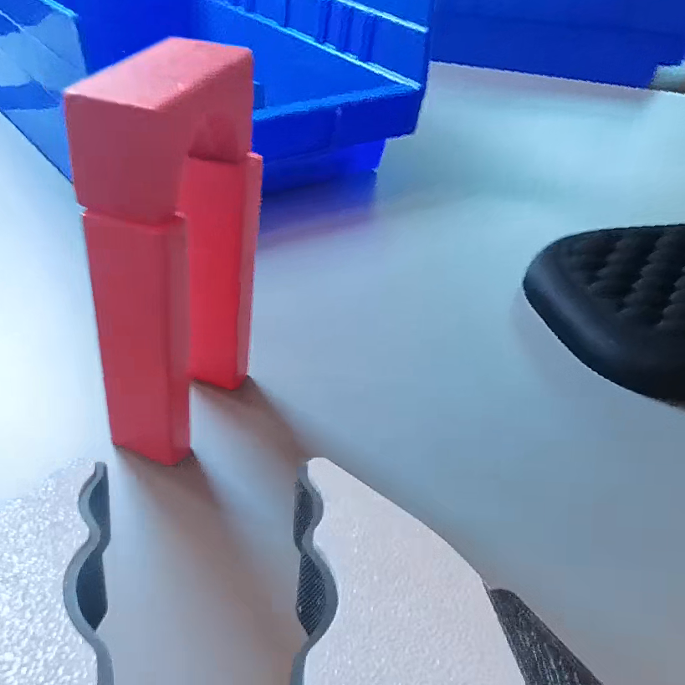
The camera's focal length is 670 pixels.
<question>Which is further into the scene, the arch block @ (161,118) or the surface at (443,44)?</question>
<answer>The surface at (443,44)</answer>
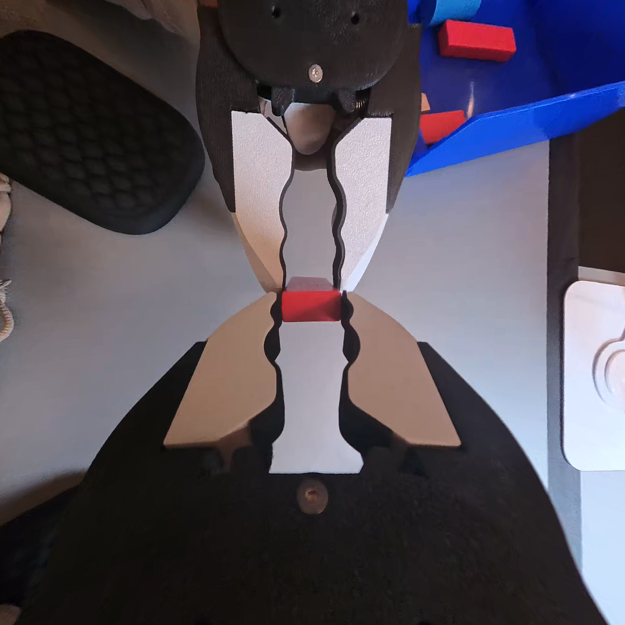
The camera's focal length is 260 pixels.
<question>Which is further into the scene, the surface at (44,352) or the surface at (430,453)?</question>
<answer>The surface at (44,352)</answer>
